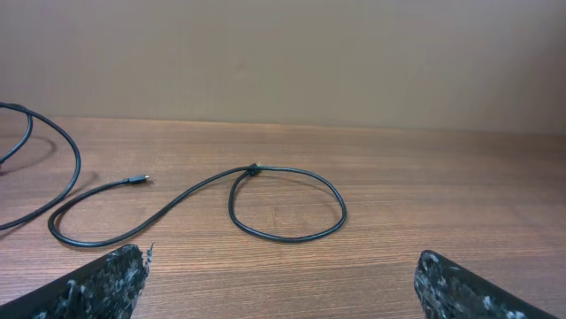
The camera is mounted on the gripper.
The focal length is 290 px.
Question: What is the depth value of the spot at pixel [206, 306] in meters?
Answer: around 0.257 m

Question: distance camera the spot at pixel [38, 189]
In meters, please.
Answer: around 0.368 m

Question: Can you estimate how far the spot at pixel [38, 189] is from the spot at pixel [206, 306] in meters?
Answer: around 0.288 m

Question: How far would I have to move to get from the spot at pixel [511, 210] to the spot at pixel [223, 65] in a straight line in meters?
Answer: around 0.556 m

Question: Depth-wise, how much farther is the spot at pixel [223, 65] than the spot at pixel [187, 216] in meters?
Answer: around 0.209 m

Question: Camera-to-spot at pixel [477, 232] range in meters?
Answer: around 0.385 m

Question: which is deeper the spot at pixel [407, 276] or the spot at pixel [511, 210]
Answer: the spot at pixel [511, 210]

